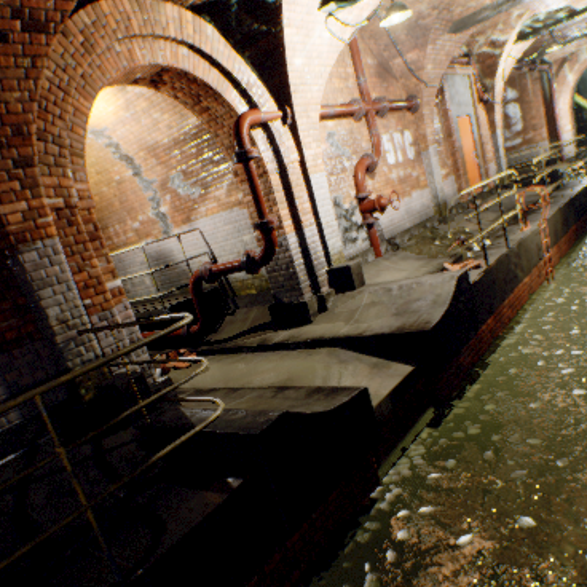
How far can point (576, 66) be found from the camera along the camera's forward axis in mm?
22977

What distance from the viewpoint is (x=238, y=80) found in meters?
7.73

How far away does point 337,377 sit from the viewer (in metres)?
6.50

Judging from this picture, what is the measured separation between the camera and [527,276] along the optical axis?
413 inches

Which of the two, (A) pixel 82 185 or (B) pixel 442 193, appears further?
(B) pixel 442 193

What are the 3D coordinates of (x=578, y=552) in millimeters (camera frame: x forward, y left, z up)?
(8096, -4711, -4313)

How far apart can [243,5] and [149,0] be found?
124 cm

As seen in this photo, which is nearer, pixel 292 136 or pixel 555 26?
pixel 292 136

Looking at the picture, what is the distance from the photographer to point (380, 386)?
6.15 m

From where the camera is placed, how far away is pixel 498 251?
980 cm

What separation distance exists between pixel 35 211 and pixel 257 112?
12.9 ft

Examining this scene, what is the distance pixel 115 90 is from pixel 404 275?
5.78 meters

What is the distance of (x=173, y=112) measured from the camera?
913 cm

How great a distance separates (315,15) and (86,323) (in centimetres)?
546

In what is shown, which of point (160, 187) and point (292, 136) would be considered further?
point (160, 187)

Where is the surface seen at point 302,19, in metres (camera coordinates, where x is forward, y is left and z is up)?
(7.60, -0.11, 3.72)

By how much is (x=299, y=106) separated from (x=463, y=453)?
5.83 m

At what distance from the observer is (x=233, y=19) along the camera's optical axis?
7.39 m

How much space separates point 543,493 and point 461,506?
3.29 meters

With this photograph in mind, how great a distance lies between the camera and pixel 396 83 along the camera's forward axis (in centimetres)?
1197

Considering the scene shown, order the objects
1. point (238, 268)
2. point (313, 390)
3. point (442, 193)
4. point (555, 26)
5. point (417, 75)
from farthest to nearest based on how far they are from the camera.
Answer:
point (555, 26), point (442, 193), point (417, 75), point (238, 268), point (313, 390)

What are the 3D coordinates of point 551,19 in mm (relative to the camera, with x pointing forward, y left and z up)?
(14599, -6760, 7056)

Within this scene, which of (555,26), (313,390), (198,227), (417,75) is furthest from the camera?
(555,26)
